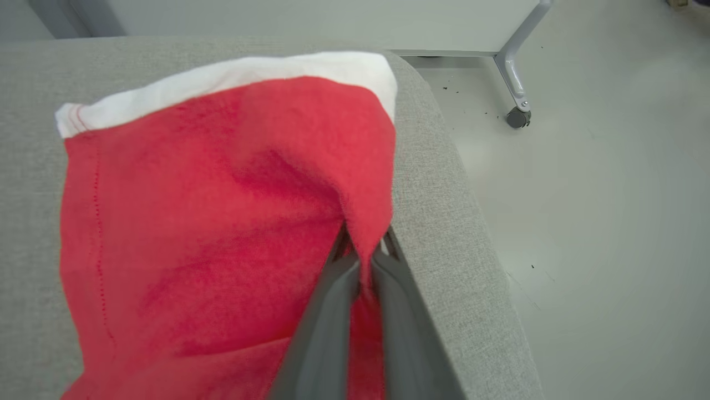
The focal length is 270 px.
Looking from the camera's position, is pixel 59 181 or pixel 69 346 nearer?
pixel 69 346

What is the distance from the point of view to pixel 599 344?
1.685 feet

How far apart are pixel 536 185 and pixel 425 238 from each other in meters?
0.636

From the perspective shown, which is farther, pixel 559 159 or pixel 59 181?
pixel 559 159

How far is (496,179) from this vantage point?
0.669 m

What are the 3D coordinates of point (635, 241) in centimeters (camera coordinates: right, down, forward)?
(67.1, 10.0, 62.3)

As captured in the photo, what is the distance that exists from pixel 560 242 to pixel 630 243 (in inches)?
7.71

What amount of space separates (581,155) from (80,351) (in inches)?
39.08

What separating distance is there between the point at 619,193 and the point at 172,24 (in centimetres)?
106.1

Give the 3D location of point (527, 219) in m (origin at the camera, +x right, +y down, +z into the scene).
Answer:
(0.392, 0.045, 0.610)

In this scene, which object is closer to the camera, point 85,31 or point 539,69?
point 85,31

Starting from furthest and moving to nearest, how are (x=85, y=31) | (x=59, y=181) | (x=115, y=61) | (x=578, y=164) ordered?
(x=578, y=164), (x=85, y=31), (x=115, y=61), (x=59, y=181)

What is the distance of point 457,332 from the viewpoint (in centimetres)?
17.2

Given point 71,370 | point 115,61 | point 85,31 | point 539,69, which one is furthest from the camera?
point 539,69

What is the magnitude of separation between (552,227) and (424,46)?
1.744 feet

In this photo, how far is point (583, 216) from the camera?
0.638 m

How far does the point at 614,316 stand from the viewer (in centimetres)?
54.2

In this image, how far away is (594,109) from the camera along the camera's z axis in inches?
31.70

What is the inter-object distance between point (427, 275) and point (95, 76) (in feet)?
0.898

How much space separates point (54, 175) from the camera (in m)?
0.156

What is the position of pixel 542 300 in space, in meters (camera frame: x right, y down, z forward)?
(0.371, 0.200, 0.529)

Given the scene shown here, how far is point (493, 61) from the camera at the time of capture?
34.87 inches

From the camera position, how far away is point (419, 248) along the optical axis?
0.630ft
